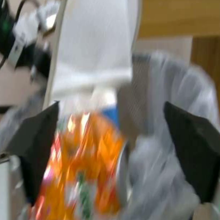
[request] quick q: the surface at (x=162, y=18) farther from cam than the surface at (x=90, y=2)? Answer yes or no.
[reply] Yes
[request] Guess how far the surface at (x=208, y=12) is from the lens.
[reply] Approx. 49.9 cm
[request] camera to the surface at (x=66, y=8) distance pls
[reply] Approx. 22.6 cm
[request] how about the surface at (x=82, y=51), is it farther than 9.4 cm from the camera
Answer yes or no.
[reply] Yes
